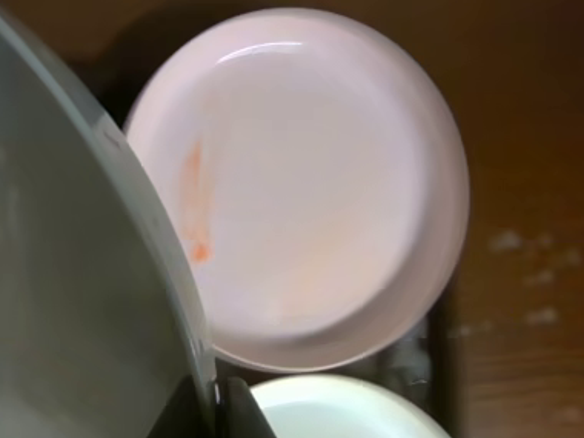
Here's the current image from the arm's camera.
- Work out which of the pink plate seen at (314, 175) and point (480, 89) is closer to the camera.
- The pink plate seen at (314, 175)
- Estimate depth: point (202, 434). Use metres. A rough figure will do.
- About 0.07 m
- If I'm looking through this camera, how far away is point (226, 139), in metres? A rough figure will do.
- About 0.27 m
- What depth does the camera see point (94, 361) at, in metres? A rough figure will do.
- About 0.10 m
